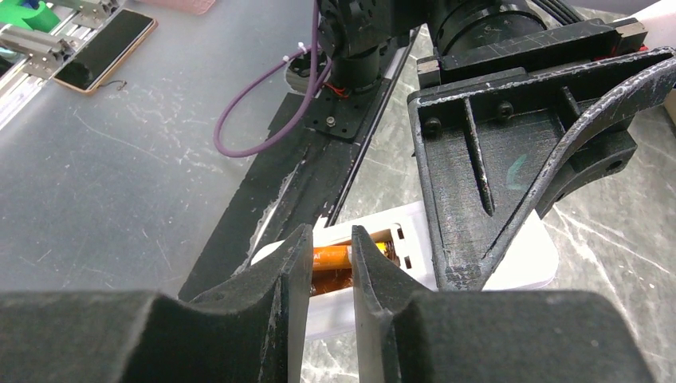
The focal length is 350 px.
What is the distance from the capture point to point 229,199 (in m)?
0.41

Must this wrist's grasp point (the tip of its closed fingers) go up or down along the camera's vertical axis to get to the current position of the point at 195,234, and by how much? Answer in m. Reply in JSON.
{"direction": "down", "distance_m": 0.033}

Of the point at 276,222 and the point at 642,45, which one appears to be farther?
the point at 276,222

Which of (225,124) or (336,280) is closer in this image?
(336,280)

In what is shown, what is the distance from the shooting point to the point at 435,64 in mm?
149

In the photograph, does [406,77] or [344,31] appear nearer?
[344,31]

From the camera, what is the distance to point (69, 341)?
0.03 meters

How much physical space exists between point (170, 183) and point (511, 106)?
1.337 feet

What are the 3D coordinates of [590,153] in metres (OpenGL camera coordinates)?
(0.117, 0.017, -0.162)

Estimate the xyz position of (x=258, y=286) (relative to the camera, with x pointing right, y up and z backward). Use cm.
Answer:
(-2.0, -2.3, -8.2)

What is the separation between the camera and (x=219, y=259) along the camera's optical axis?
38.0 cm

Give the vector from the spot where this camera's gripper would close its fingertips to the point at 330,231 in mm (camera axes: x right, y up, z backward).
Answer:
(-1, -1, -15)

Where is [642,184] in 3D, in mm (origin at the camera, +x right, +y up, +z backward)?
(338, 6, -387)

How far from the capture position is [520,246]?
13.3 centimetres

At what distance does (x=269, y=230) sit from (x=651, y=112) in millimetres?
492

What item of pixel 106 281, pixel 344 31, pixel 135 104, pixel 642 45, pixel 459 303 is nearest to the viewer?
pixel 459 303

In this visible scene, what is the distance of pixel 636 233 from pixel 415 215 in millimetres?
353

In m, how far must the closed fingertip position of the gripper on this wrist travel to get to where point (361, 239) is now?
0.03

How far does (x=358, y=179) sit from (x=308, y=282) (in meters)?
0.29

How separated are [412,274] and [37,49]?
0.70 m

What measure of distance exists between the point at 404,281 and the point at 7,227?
54.5 cm

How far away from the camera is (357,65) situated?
420 millimetres

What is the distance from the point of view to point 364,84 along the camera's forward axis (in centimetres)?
45.0

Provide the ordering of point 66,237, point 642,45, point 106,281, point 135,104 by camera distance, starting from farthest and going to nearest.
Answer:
point 135,104 > point 66,237 > point 106,281 > point 642,45

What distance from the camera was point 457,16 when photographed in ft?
0.63

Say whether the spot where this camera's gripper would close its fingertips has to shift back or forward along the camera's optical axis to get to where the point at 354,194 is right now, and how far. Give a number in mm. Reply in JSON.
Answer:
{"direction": "forward", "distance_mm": 260}

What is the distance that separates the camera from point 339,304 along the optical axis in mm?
151
